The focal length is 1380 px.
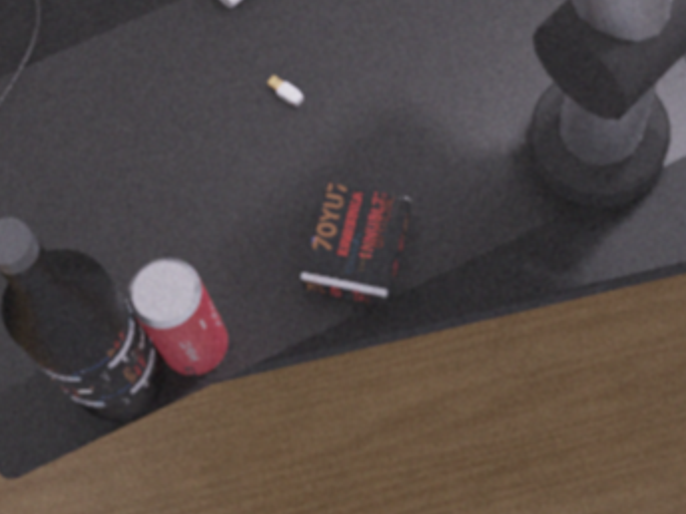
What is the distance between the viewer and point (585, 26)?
0.93 m

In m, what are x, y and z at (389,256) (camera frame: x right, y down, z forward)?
(0.038, -0.001, 1.112)

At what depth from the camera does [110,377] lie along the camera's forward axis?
101.0cm

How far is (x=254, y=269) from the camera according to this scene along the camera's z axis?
114.5cm

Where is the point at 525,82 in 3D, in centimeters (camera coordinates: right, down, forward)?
(15.8, -15.1, 118.6)

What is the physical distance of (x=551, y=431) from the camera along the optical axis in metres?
2.03

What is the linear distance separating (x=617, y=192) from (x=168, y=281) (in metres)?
0.37

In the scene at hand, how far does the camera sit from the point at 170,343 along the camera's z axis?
1.03 m

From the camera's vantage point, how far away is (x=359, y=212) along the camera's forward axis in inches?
44.36

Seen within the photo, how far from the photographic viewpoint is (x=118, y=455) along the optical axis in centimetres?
206.9

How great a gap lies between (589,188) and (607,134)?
2.52 inches

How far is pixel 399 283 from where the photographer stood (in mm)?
1131

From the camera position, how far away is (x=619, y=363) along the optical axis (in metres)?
2.06

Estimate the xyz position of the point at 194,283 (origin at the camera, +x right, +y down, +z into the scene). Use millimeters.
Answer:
(-106, 19, 1001)
